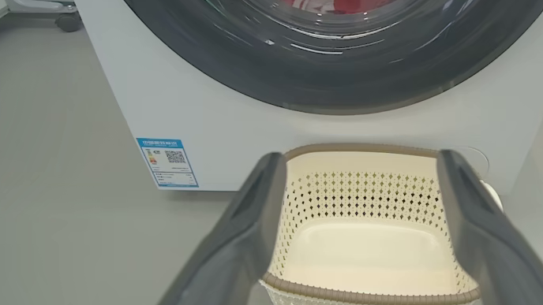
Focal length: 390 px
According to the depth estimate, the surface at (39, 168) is 28.1 inches from the camera.
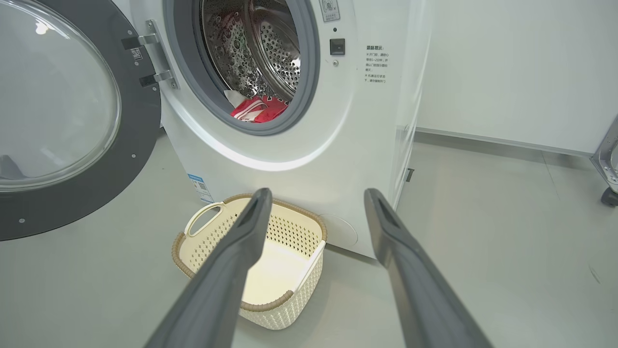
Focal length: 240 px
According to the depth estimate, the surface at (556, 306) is 14.2 inches from the camera.
